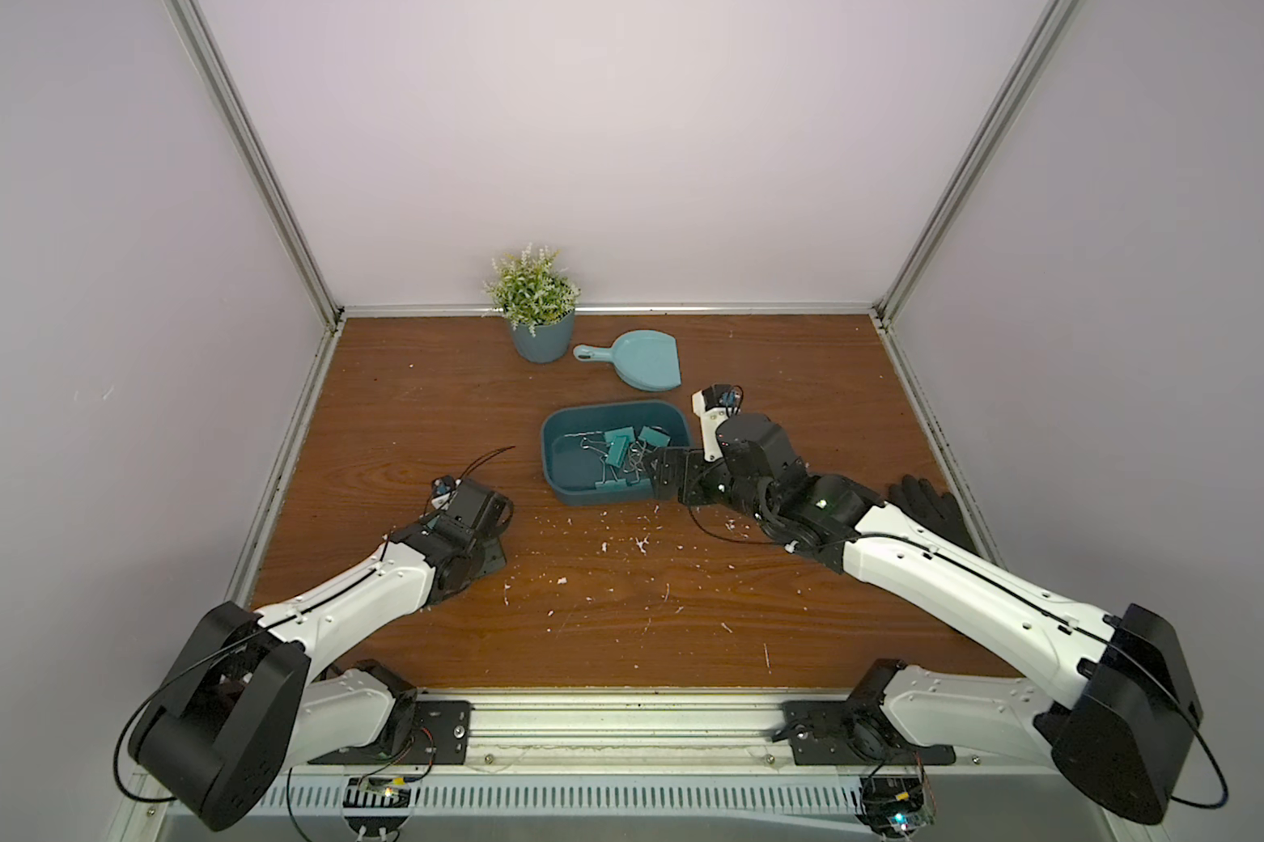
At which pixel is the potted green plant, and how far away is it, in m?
(530, 288), 1.029 m
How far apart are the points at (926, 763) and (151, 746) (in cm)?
82.0
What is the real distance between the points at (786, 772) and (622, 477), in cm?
44.1
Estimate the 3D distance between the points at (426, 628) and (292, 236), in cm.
73.5
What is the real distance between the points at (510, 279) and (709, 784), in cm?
78.2
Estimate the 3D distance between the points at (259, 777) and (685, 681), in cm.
54.8
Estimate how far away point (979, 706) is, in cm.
53.4
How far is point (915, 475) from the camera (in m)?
0.97
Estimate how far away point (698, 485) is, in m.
0.70
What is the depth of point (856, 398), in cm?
110.3
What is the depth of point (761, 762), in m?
0.73
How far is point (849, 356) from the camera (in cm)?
118.3
